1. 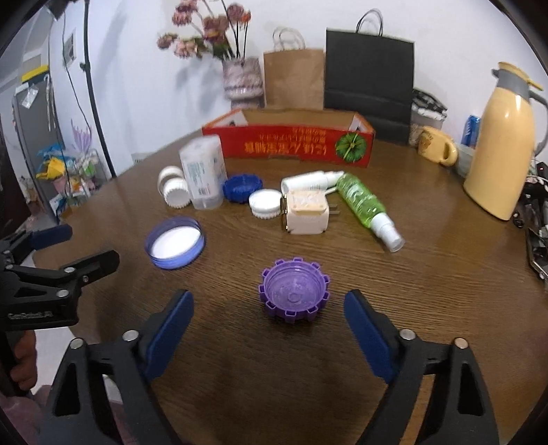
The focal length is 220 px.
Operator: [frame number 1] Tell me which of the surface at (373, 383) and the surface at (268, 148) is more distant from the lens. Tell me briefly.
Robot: The surface at (268, 148), by depth.
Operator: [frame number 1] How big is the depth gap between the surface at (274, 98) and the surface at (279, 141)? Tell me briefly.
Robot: Close to 25.2 centimetres.
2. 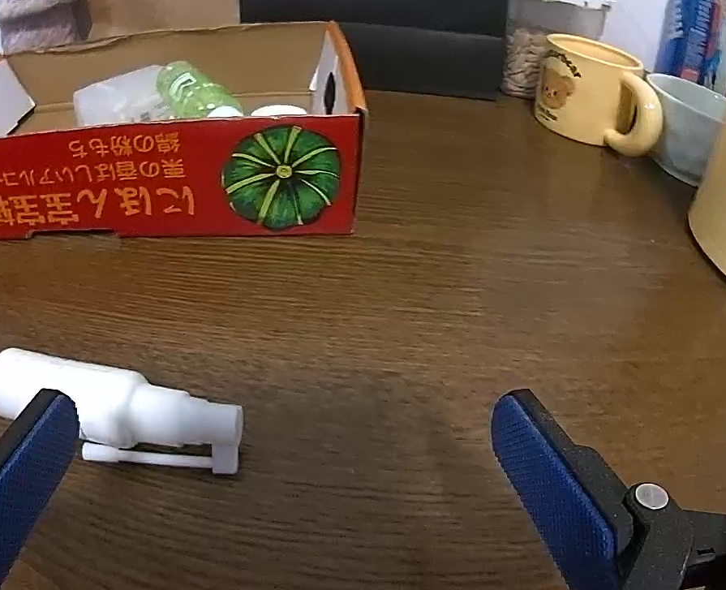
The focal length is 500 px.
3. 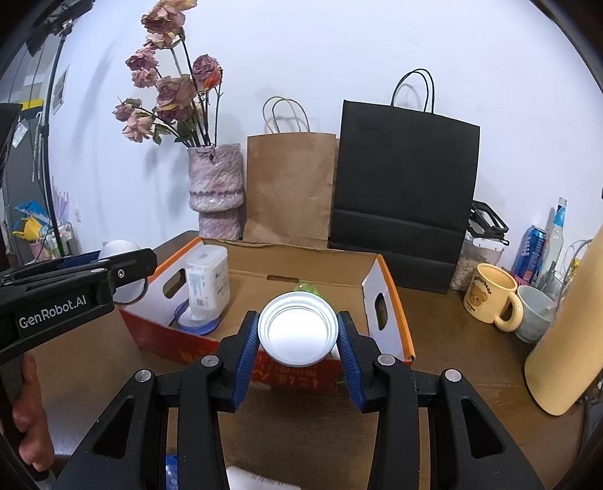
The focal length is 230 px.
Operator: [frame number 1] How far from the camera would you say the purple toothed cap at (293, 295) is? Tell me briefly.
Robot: Approximately 15.5 centimetres.
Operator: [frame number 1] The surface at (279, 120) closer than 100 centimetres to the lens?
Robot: Yep
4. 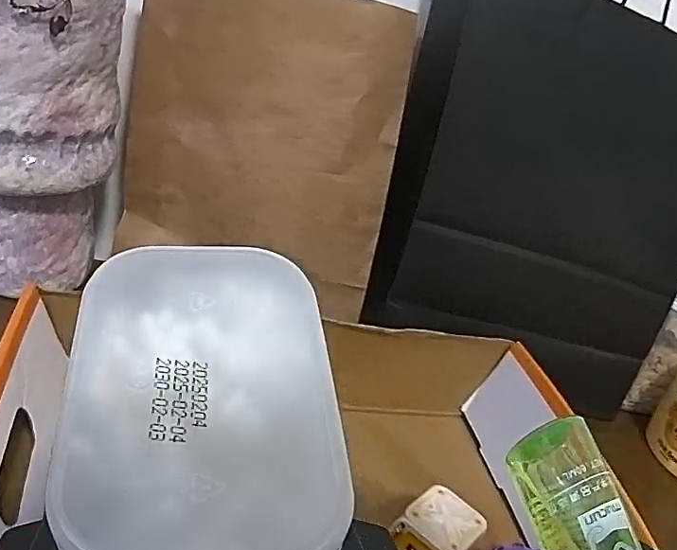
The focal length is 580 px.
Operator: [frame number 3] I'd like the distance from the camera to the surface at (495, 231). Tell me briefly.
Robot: Depth: 30.4 centimetres.
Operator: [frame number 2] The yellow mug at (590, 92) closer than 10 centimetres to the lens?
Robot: Nope
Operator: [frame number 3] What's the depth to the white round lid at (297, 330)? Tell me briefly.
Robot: About 10.7 centimetres from the camera.
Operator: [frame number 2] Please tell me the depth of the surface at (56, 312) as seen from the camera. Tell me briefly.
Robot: Maybe 20.3 centimetres.
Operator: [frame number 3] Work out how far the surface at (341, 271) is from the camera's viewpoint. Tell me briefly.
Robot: Roughly 38.8 centimetres from the viewpoint.
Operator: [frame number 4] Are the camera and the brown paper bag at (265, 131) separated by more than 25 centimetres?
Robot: Yep
